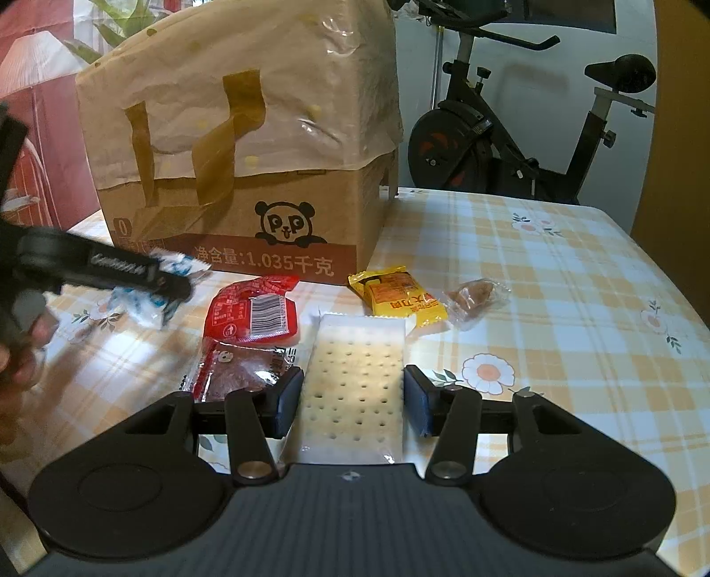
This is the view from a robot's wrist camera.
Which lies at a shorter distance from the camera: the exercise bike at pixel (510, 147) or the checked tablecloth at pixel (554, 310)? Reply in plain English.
Between the exercise bike at pixel (510, 147) and the checked tablecloth at pixel (554, 310), the one more in the foreground is the checked tablecloth.
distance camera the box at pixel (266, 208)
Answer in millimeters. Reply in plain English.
Measured from the camera, the box at pixel (266, 208) is 224 mm away.
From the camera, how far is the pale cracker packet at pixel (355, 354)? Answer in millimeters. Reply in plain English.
Seen from the camera, the pale cracker packet at pixel (355, 354) lies at a depth of 147 mm.
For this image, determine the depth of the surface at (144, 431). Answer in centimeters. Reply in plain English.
The estimated depth of the surface at (144, 431) from the camera is 6.7 cm.
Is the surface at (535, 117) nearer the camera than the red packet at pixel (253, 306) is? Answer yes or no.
No.
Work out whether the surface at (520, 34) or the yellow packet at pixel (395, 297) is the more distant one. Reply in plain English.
From the camera's viewpoint, the farther of the surface at (520, 34) and the yellow packet at pixel (395, 297) is the surface at (520, 34).
